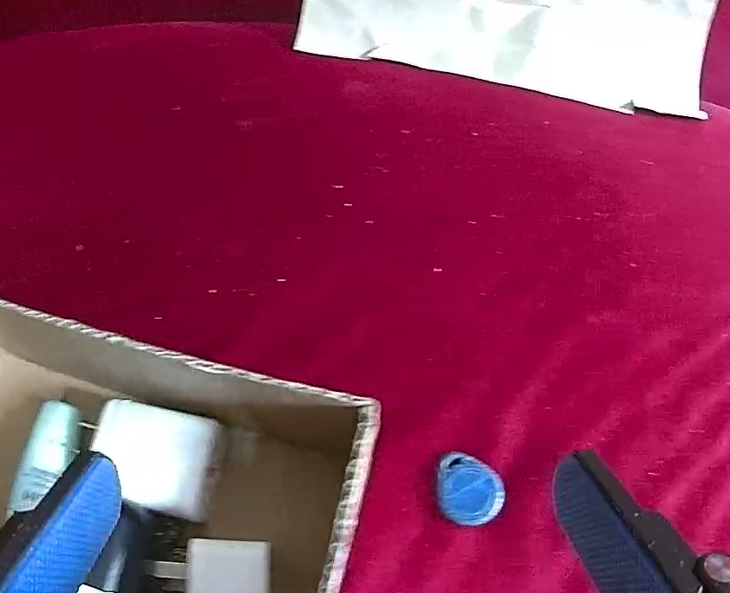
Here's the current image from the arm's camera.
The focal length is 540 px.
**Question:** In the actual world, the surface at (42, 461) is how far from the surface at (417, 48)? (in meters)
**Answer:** I get 0.333 m.

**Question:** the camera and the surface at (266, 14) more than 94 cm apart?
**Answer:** no

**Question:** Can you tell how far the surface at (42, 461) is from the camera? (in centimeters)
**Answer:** Estimated at 18.7 cm.

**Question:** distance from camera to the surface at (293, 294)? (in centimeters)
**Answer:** 25.2 cm or so.

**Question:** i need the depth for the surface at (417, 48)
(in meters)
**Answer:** 0.338 m, roughly.

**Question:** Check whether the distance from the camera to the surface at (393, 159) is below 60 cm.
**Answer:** yes

